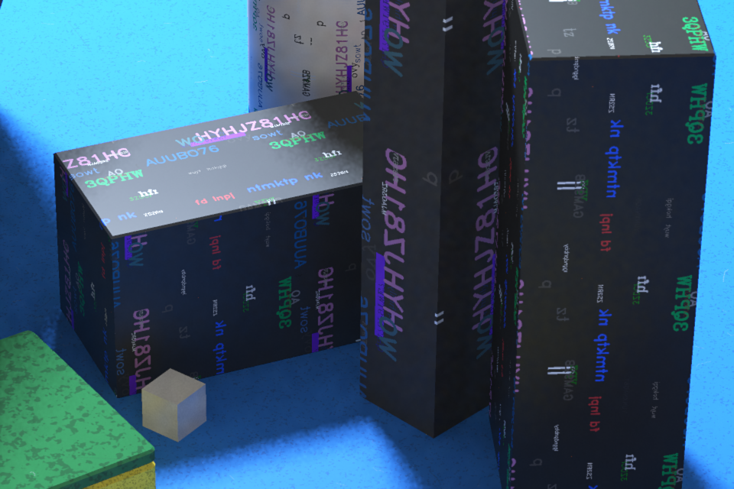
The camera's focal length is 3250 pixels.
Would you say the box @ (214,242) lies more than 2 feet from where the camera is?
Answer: Yes
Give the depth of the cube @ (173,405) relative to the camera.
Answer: About 4 feet
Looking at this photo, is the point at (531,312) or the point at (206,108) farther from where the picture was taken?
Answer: The point at (206,108)
